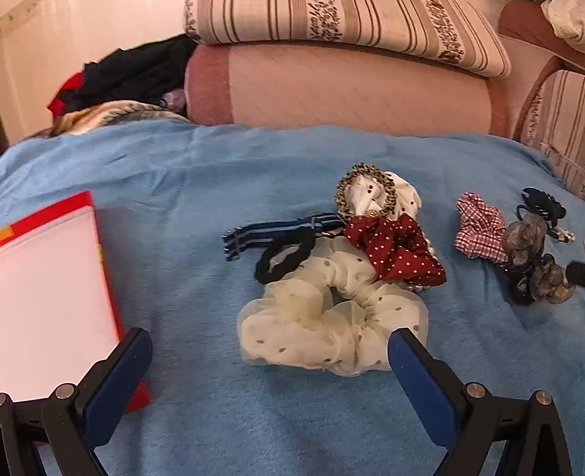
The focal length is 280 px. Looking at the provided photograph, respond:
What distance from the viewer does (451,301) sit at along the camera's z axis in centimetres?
21.4

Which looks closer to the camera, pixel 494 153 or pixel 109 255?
pixel 109 255

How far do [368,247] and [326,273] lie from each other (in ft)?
0.127

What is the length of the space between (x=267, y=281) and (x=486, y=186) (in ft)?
1.298

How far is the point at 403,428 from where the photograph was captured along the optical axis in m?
0.134

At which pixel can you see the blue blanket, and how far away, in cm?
(273, 423), 13.8 cm

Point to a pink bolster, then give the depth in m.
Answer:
[342,90], 0.500 m

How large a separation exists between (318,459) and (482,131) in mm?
740

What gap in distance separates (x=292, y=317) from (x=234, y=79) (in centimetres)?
49.5

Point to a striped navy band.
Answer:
[273,231]

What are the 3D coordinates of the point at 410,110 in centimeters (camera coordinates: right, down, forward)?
(26.0, -27.6, 52.4)

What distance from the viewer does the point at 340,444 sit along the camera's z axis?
128mm

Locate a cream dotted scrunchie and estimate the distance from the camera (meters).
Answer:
(333, 313), 0.174 meters

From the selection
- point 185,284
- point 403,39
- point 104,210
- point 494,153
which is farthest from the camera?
point 494,153

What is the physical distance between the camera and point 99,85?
507 mm

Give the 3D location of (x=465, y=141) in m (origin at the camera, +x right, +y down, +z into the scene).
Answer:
(0.396, -0.221, 0.520)

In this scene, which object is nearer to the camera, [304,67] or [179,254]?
[179,254]

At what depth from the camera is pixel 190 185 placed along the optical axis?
323 millimetres

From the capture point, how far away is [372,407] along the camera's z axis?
147 mm

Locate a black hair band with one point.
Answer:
[285,256]

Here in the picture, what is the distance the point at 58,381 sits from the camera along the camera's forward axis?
125 mm

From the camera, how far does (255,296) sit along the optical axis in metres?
0.211
